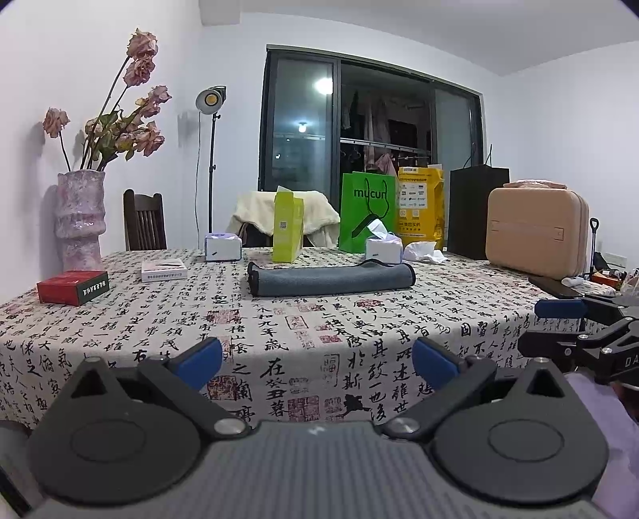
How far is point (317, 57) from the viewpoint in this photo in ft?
7.321

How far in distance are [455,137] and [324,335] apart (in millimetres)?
3176

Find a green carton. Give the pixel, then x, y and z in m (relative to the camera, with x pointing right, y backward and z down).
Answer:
(288, 226), at (-0.077, -0.766, -0.102)

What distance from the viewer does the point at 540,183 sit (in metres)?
0.640

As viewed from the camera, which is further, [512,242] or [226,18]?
[226,18]

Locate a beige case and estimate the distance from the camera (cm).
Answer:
(537, 234), 62.2 cm

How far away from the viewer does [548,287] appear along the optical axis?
0.514m

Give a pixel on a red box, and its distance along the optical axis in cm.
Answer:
[73,286], 34.9 cm

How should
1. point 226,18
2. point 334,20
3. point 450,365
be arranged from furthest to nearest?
1. point 334,20
2. point 226,18
3. point 450,365

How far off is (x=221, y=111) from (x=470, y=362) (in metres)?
2.488

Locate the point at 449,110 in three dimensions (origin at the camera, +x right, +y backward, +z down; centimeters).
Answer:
(141.8, -267.7, -168.2)

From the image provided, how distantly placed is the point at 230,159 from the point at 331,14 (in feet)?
5.679

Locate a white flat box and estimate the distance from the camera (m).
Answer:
[163, 270], 0.541 m

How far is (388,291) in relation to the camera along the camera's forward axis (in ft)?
1.727

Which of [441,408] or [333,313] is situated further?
[333,313]

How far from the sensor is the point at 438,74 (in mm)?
2492

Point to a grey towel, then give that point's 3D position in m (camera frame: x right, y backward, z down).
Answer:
(330, 278), at (0.022, -0.499, 0.021)

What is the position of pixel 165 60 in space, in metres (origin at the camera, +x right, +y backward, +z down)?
(-0.849, -1.211, -1.149)

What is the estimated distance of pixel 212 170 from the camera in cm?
195.4

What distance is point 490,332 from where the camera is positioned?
0.367 metres

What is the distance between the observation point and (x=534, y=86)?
233.2 centimetres

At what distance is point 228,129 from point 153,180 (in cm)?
101.2

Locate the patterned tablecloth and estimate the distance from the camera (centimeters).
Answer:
(280,331), 33.9 centimeters
